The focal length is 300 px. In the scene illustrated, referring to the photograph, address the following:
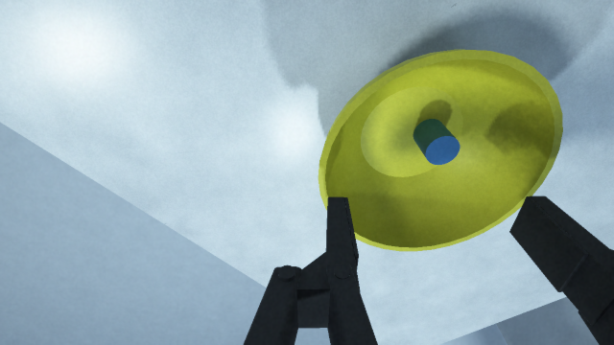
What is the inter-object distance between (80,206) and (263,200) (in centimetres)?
139.2

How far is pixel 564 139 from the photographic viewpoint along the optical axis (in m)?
0.16

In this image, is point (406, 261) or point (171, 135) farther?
point (406, 261)

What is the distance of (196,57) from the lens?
0.442 ft

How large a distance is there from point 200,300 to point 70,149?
66.51 inches

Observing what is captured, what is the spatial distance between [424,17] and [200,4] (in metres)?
0.09

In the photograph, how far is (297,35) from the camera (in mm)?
130

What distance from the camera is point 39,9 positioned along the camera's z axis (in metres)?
0.12

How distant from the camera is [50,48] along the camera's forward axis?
0.429ft

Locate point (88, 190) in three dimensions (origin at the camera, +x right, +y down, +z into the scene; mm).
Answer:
(-859, 70, 1191)

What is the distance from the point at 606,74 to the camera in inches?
5.65

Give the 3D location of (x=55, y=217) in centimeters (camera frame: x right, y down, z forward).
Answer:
(-105.3, 18.7, 126.6)

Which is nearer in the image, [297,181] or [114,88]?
[114,88]

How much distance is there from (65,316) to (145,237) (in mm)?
876

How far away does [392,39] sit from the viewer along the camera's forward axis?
5.21 inches

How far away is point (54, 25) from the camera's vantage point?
0.413ft

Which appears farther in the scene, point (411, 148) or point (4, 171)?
point (4, 171)
